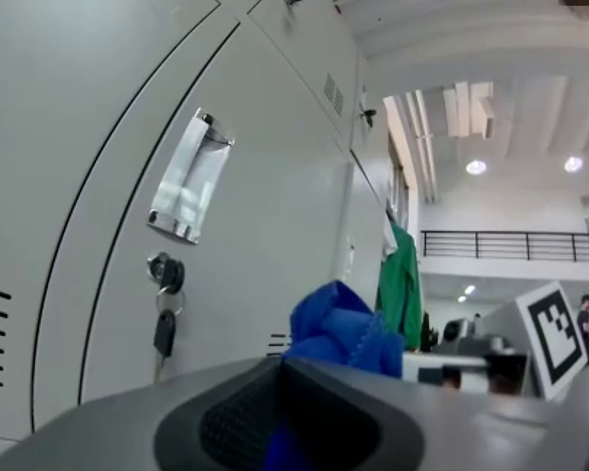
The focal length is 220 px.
How far is the surface at [428, 108] from me, looking through this camera?
Maybe 3.870 m.
nearer the camera? the surface at [422, 237] or the surface at [115, 122]
The surface at [115, 122] is nearer the lens.
Please tell me whether the surface at [147, 130] or the surface at [108, 356] is farther from the camera.
I'd go with the surface at [147, 130].
What's the range from the camera to the surface at [150, 212]?
Somewhere near 0.132 m.
Estimate the camera's range to the surface at [124, 274].
It's 0.116 m away.
In three-dimensional space, how far apart are the surface at [115, 122] and the surface at [150, 212]?
Approximately 0.067 m.
